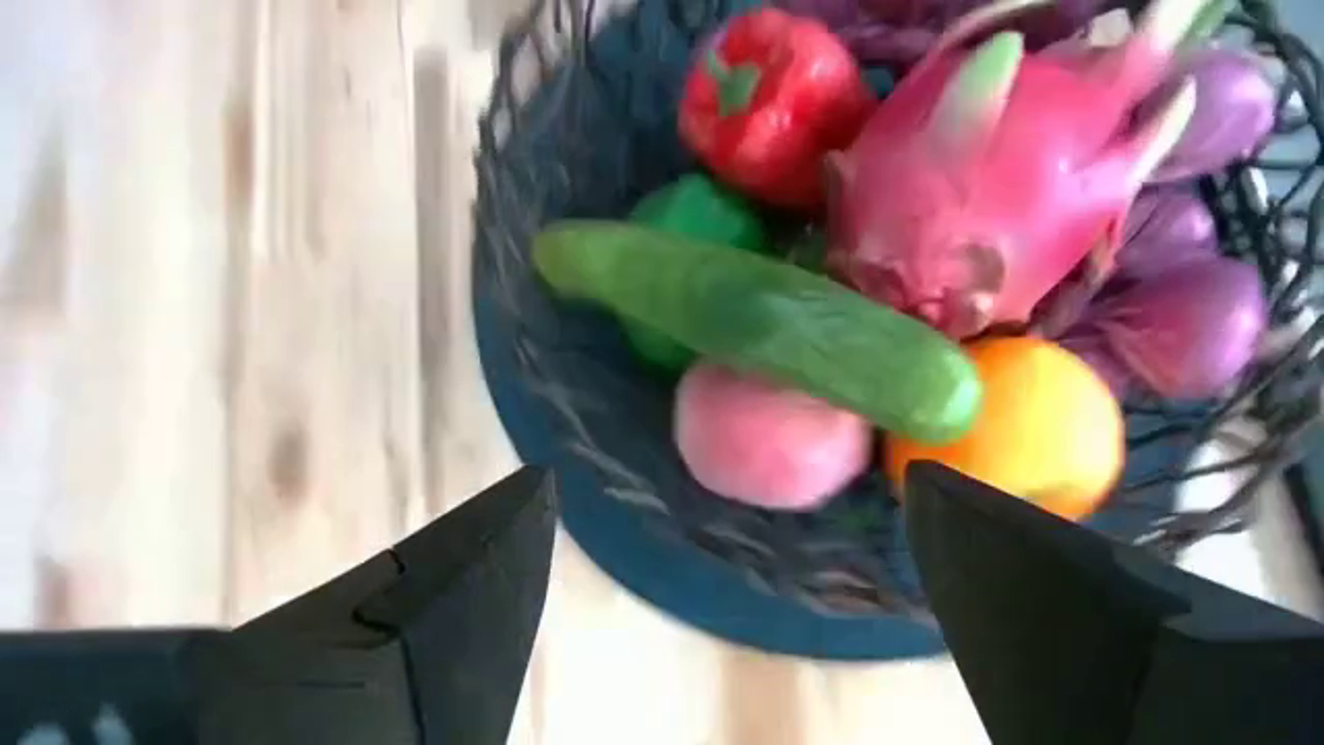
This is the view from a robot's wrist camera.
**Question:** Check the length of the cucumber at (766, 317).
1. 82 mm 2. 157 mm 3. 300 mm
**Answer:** 2

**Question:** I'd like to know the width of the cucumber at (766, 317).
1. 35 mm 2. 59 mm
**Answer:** 1

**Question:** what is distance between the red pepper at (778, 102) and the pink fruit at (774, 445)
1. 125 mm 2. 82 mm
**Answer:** 1

